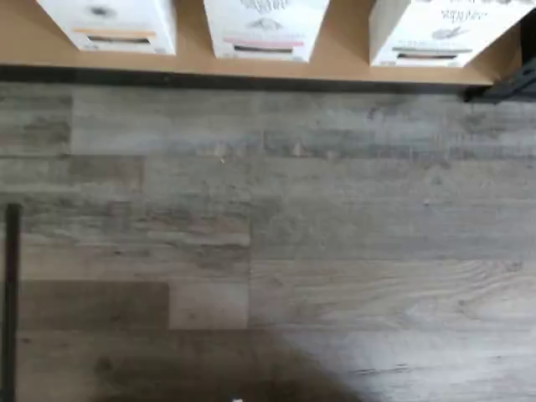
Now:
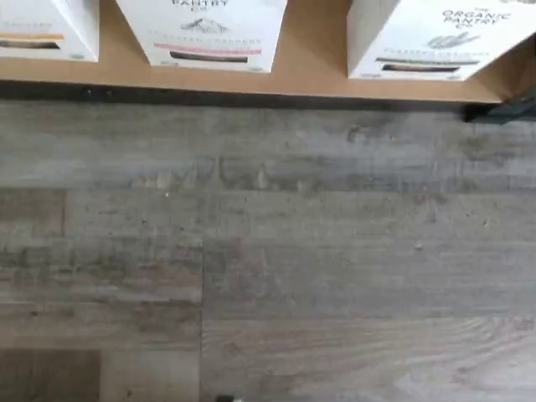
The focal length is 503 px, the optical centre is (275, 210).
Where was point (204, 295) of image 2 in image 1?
[252, 240]
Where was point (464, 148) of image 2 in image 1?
[464, 124]
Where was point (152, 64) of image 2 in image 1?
[216, 56]
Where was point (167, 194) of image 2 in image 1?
[222, 160]
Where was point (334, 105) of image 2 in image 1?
[357, 88]
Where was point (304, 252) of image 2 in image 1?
[332, 207]
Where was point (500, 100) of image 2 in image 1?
[491, 82]
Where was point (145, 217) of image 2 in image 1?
[205, 178]
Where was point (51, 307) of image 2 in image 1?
[132, 248]
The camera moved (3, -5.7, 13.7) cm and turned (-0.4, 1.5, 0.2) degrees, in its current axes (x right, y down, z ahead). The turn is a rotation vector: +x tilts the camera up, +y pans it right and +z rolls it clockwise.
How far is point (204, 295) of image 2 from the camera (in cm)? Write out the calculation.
In image 1: (252, 240)
Lens distortion: small
Corrected for the turn = (252, 240) rotated by (0.4, -1.5, -0.2) degrees = (239, 237)
Disparity in y = 237 - 295 = -58 px
Pixels from centre = 237 - 210 = 27 px
Depth = (focal length · move down - pixels from centre · move ahead) / disparity = (503 · (-5.7) - 27 · 13.7) / (-58) = (-2867.1 - 369.9) / (-58) = -3237 / (-58) = 55.8 cm
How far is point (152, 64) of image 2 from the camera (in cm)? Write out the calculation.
In image 1: (216, 56)
Lens distortion: small
Corrected for the turn = (216, 56) rotated by (0.4, -1.5, -0.2) degrees = (202, 52)
Disparity in x = 202 - 152 = 50 px
Pixels from centre = 202 - 275 = -73 px
Depth = (focal length · move right - pixels from centre · move ahead) / disparity = (503 · 3 - (-73) · 13.7) / 50 = (1509 - (-1000.1)) / 50 = 2509.1 / 50 = 50.2 cm
